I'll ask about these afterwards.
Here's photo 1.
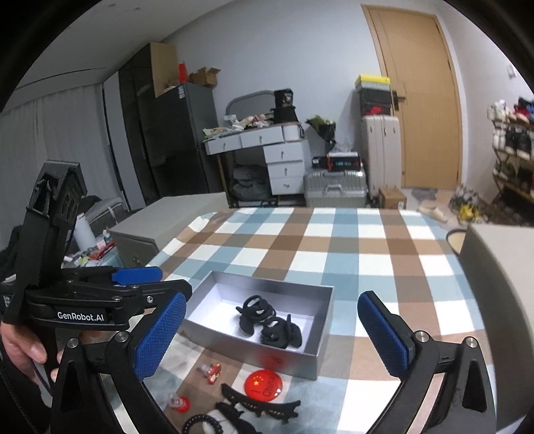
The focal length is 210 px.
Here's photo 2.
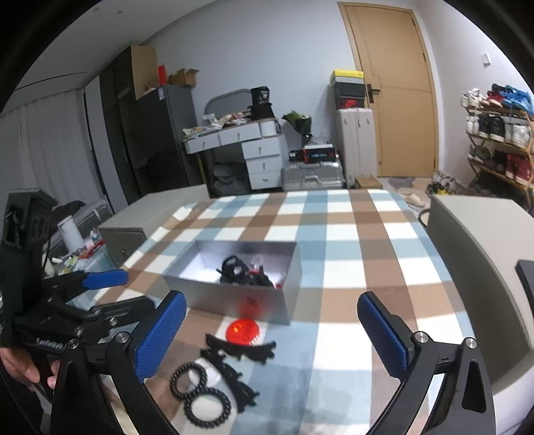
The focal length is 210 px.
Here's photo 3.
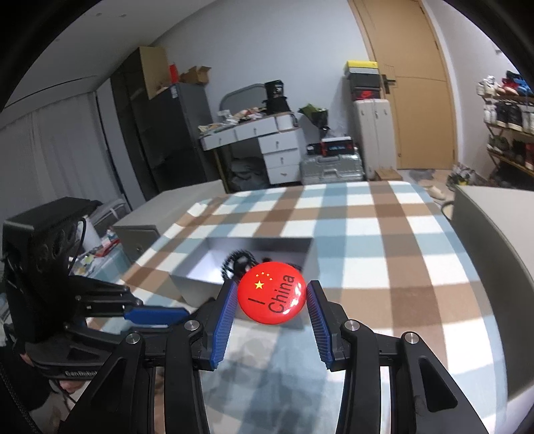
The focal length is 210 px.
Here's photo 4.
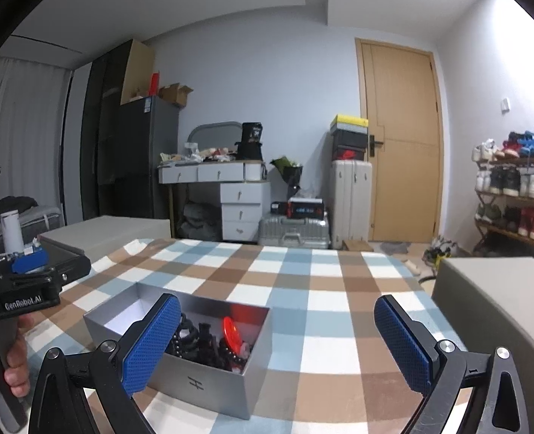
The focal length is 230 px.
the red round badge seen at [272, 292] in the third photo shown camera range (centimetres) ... 11.7
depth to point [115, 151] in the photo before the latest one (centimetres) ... 227.7
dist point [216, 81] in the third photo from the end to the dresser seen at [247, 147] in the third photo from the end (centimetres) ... 103.7
